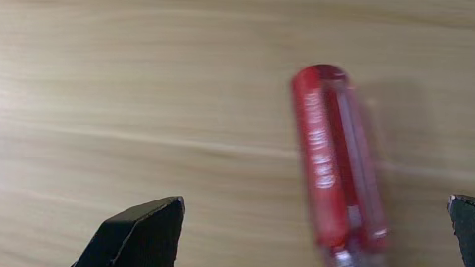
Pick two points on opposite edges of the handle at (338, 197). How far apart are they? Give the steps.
Actual size: about 2.4 cm
Opposite edges: (311, 203), (377, 190)
Size in pixels = sqrt((377 - 311)^2 + (203 - 190)^2) = 67 px
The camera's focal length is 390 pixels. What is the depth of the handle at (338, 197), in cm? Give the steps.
Distance from the camera = focal length * actual size / size in pixels = 390 * 2.4 / 67 = 14.0 cm
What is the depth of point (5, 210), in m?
0.157
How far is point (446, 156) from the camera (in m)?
0.143
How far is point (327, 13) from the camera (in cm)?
17.6
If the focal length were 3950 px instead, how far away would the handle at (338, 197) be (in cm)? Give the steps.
Distance from the camera = focal length * actual size / size in pixels = 3950 * 2.4 / 67 = 141.5 cm
